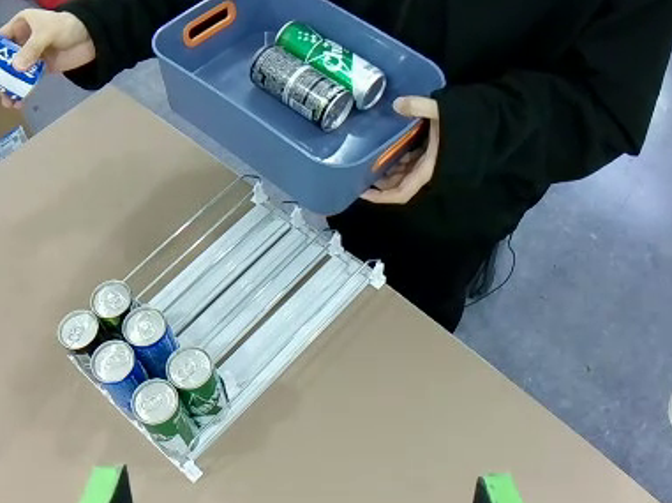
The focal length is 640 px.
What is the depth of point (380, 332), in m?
0.841
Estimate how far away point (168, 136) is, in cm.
104.0
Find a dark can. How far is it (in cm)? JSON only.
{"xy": [311, 94], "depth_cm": 65.0}
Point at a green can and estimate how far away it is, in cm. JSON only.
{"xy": [302, 41], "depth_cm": 67.5}
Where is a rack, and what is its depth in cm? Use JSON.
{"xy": [247, 283], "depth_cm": 88.5}
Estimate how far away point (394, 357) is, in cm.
82.2
